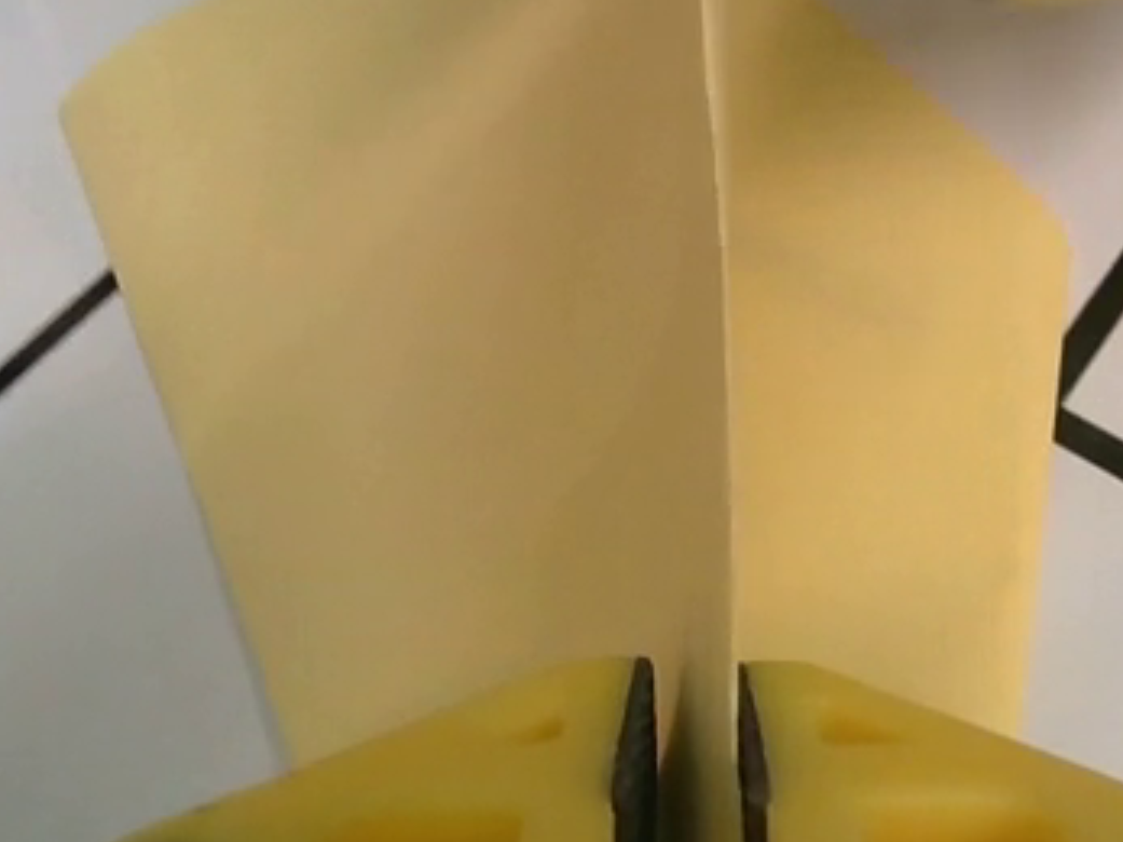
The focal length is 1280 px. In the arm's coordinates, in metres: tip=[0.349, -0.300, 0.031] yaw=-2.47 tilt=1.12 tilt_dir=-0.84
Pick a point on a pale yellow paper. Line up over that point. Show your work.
Pale yellow paper: at (555, 357)
Going straight down, the gripper lands at: (727, 804)
Error right in the picture ≈ -0.017 m
Error up in the picture ≈ 0.046 m
Picture right, in the arm's axes = (cos(yaw), sin(yaw)) = (cos(-2.47), sin(-2.47)) = (-0.783, -0.622)
Picture up, in the arm's axes = (-sin(yaw), cos(yaw)) = (0.622, -0.783)
Move = error right × picture right + error up × picture up = -0.017 × (-0.783, -0.622) + 0.046 × (0.622, -0.783) = (0.042, -0.025) m
Goal = tip + move = (0.349, -0.300) + (0.042, -0.025) = (0.391, -0.325) m
Distance to move = √(0.042² + (-0.025)²) = 0.049 m
Lined up already (within 0.02 m)? 0.049 ≥ 0.02, so no
